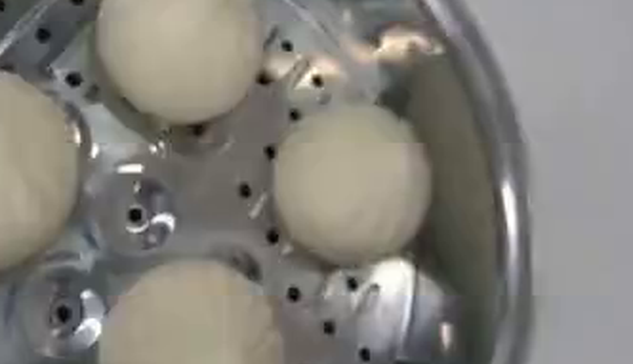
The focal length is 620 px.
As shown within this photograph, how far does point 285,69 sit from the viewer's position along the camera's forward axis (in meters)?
0.312

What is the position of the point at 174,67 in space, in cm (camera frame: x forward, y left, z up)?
(24.6, 5.7, 4.5)

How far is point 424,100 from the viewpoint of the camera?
0.297 metres

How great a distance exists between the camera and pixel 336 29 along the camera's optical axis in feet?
1.030

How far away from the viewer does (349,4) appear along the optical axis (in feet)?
0.990

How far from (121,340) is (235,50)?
0.124 m

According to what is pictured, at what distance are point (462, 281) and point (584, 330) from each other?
0.670 feet

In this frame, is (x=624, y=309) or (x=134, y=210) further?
(x=624, y=309)

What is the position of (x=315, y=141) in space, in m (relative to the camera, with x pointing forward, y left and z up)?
(0.276, 0.002, 0.017)

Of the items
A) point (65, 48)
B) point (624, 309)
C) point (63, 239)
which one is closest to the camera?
point (63, 239)

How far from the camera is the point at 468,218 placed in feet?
0.916

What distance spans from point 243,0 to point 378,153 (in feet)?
0.279

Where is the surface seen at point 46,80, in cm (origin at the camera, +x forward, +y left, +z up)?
(25.8, 11.7, 4.4)

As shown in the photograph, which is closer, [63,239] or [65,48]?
[63,239]

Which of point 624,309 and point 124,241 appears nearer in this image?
point 124,241

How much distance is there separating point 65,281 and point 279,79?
0.141 metres

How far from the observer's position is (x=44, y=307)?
229mm

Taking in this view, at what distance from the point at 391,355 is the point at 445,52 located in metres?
0.138

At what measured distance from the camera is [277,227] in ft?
0.943

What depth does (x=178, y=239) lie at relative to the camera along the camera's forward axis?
26.4 cm

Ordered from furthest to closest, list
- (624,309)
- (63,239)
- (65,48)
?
(624,309) → (65,48) → (63,239)

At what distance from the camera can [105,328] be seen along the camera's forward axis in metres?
0.225

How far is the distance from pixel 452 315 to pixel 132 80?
6.60 inches
